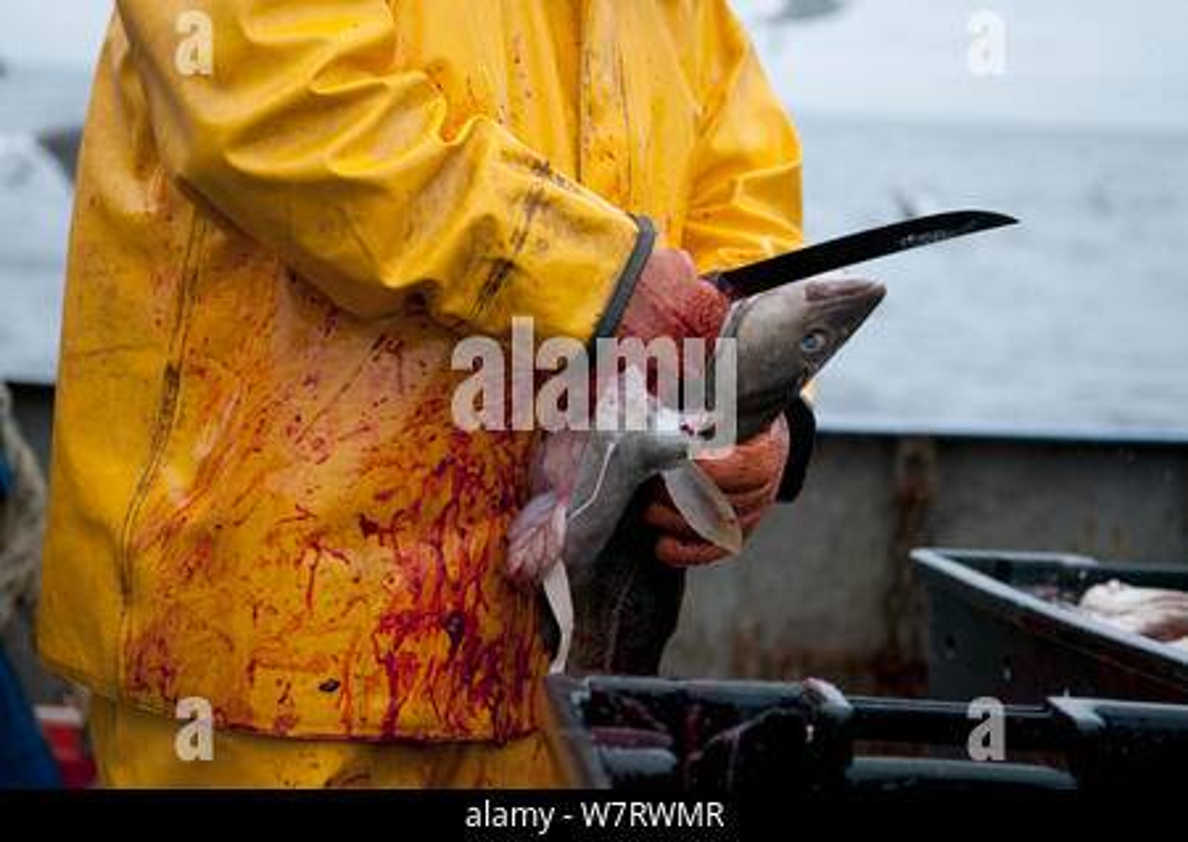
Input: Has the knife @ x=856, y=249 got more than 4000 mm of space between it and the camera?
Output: No
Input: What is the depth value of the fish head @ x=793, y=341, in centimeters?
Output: 175.0 cm
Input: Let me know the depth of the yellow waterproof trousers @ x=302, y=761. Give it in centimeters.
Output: 173.0 cm
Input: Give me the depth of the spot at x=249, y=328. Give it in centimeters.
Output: 174.3 cm
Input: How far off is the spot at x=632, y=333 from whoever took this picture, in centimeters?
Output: 169.5 cm
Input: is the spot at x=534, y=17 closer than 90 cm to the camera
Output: No
